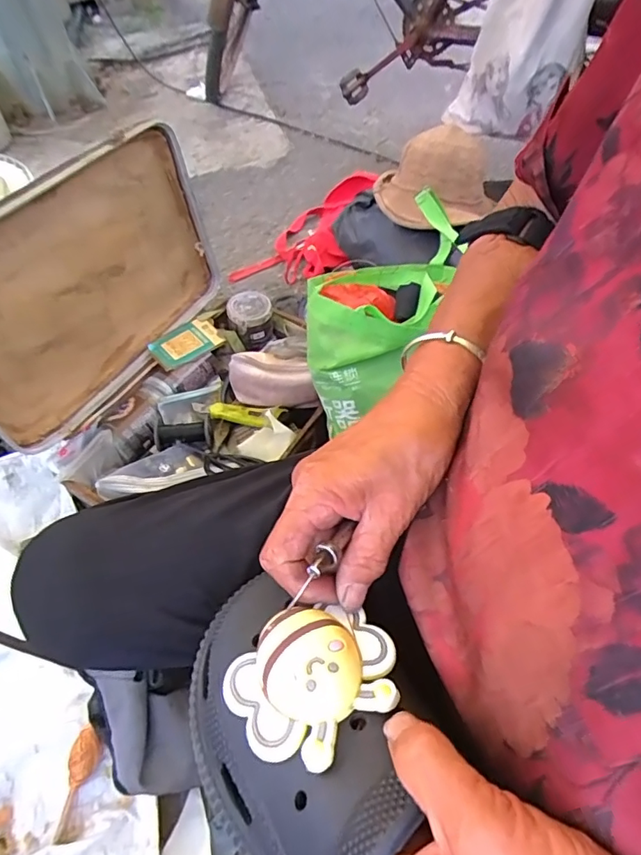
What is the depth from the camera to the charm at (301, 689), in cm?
24.5
